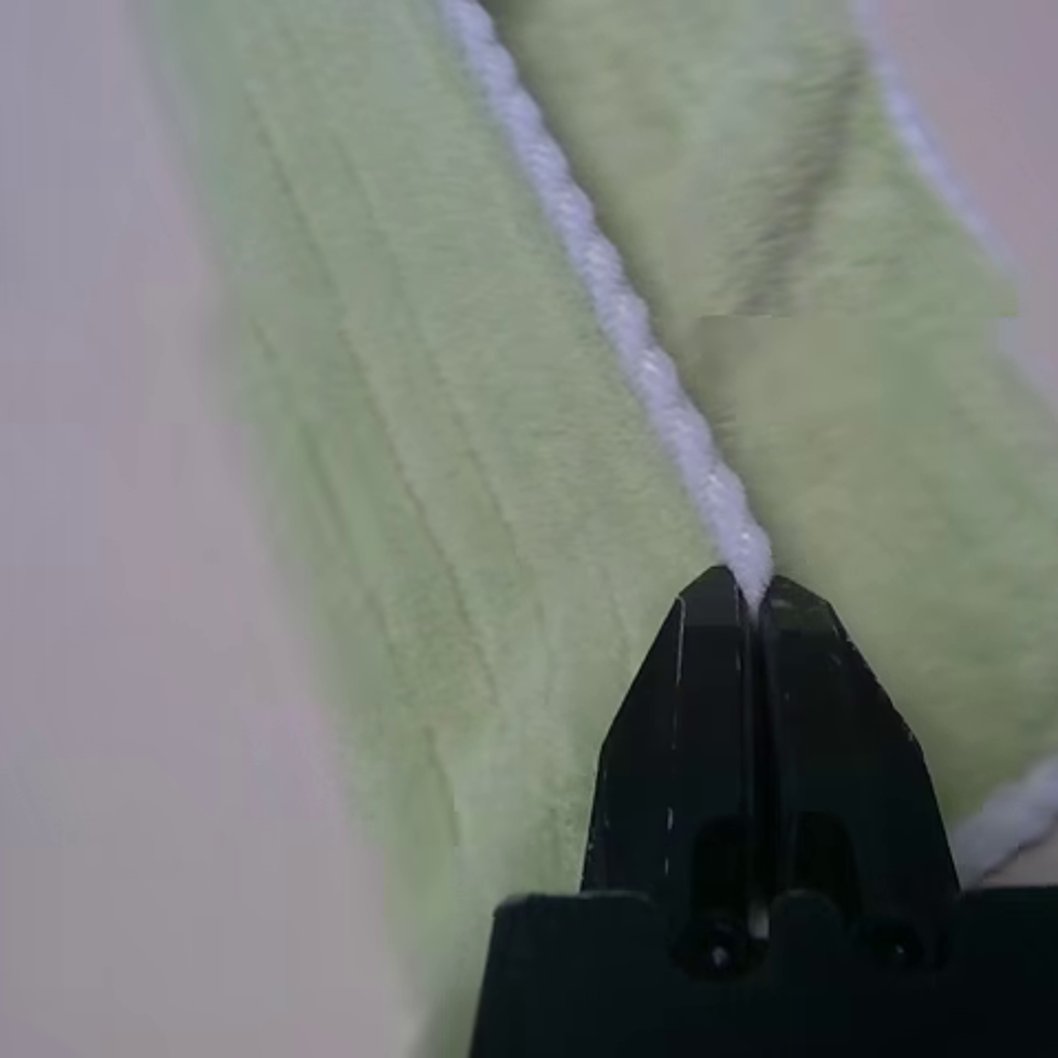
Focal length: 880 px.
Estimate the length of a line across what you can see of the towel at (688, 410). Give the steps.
Actual size ≈ 14.9 cm
Opposite edges: (274, 536), (1008, 314)
Apparent size = √((1008 - 274)² + (536 - 314)²) = 767 px
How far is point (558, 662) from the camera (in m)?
0.138
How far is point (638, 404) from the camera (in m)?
0.148
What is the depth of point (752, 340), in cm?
17.3
